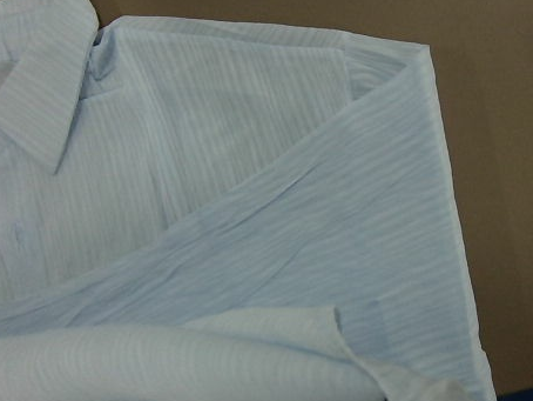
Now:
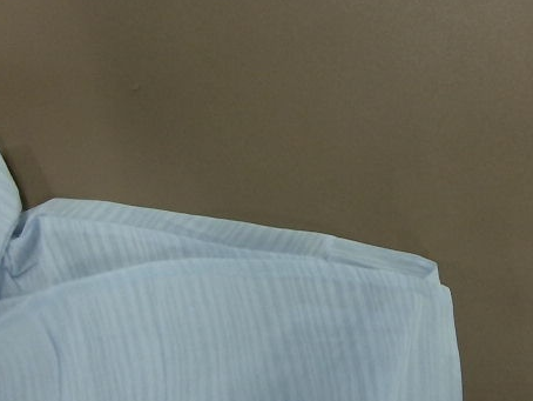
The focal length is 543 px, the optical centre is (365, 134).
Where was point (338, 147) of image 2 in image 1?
out of view
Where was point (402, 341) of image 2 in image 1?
[404, 104]
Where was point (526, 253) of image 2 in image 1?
[505, 34]
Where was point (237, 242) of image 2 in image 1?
[272, 41]
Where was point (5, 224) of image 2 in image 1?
[87, 33]
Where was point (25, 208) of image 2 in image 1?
[101, 26]
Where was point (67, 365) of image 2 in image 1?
[144, 143]
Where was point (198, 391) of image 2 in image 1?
[247, 156]
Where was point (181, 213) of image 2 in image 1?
[226, 21]
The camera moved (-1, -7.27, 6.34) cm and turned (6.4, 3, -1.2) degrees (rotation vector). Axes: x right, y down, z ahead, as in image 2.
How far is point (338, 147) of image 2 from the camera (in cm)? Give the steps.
Same point in image 1: out of view, so can't triangulate
Depth ~ 26.3 cm
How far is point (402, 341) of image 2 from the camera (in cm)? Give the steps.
Same point in image 1: (404, 104)
Lens distortion: small
Without the rotation = (404, 104) rotated by (-6.4, -3, 1.2) degrees = (375, 165)
Disparity in y = 165 - 341 = -176 px
Pixels from centre = 165 - 134 = 31 px
Depth = (focal length * move down - pixels from centre * move ahead) / disparity = (543 * (-7.27) - 31 * 6.34) / (-176) = (-3947.61 - 196.54) / (-176) = -4144.15 / (-176) = 23.5 cm
